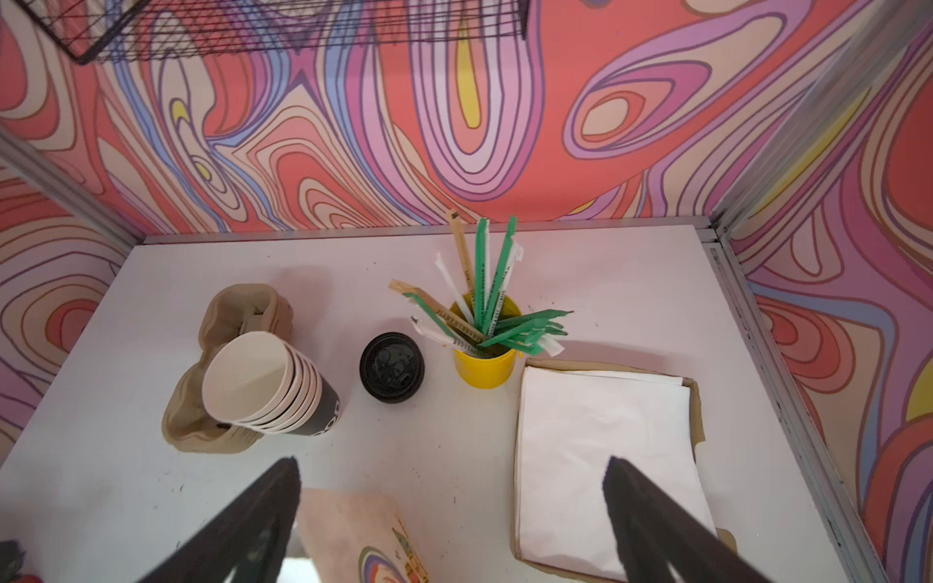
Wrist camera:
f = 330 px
- how far sideways is the black lid from the tool tip
(in inches)
- 3.6 inches to the left
- So how far away from us is the black lid in this picture? (in inches)
- about 19.1 inches
